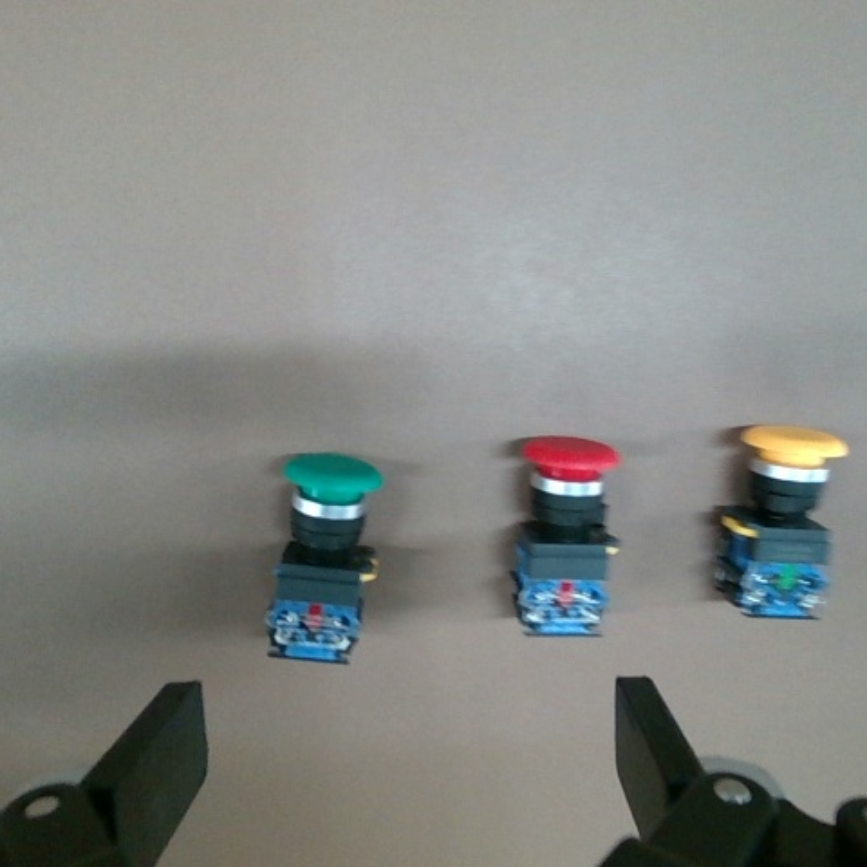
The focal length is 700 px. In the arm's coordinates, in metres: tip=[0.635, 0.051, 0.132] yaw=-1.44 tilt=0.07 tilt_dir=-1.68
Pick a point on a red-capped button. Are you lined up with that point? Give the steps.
Red-capped button: at (569, 459)
Where the gripper would land: (405, 534)
Error right in the picture ≈ 0.063 m
Error up in the picture ≈ 0.036 m
Picture right, in the arm's axes = (cos(yaw), sin(yaw)) = (cos(-1.44), sin(-1.44)) = (0.130, -0.991)
Picture up, in the arm's axes = (-sin(yaw), cos(yaw)) = (0.991, 0.130)
Move = error right × picture right + error up × picture up = 0.063 × (0.130, -0.991) + 0.036 × (0.991, 0.130) = (0.044, -0.058) m
New position = tip + move = (0.635, 0.051) + (0.044, -0.058) = (0.679, -0.007) m
Distance to move = √(0.044² + (-0.058)²) = 0.073 m
Lined up (within 0.02 m)? 0.073 ≥ 0.02, so no
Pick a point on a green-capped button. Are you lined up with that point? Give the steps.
Green-capped button: at (333, 479)
Where the gripper would land: (405, 534)
Error right in the picture ≈ -0.026 m
Error up in the picture ≈ 0.031 m
Picture right, in the arm's axes = (cos(yaw), sin(yaw)) = (cos(-1.44), sin(-1.44)) = (0.130, -0.991)
Picture up, in the arm's axes = (-sin(yaw), cos(yaw)) = (0.991, 0.130)
Move = error right × picture right + error up × picture up = -0.026 × (0.130, -0.991) + 0.031 × (0.991, 0.130) = (0.027, 0.030) m
New position = tip + move = (0.635, 0.051) + (0.027, 0.030) = (0.662, 0.081) m
Distance to move = √(0.027² + 0.030²) = 0.040 m
Lined up (within 0.02 m)? 0.040 ≥ 0.02, so no
